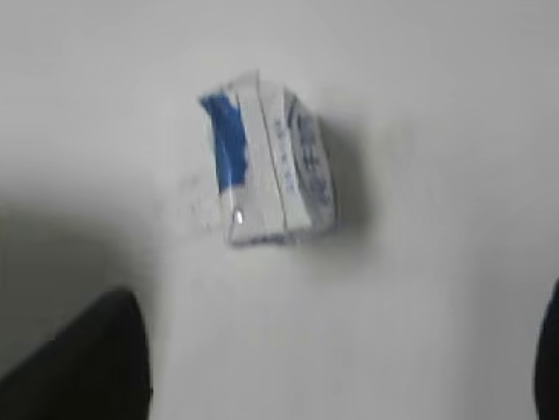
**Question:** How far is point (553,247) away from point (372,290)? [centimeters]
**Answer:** Estimated: 9.6 centimeters.

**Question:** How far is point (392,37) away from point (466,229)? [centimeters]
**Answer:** Estimated: 10.8 centimeters.

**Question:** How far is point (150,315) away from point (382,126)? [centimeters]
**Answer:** Estimated: 15.7 centimeters.

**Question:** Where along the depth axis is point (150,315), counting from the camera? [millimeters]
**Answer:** Approximately 408 millimeters.

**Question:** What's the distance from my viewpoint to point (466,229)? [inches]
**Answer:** Approximately 15.1 inches.

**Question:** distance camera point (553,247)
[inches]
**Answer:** Close to 14.8 inches.

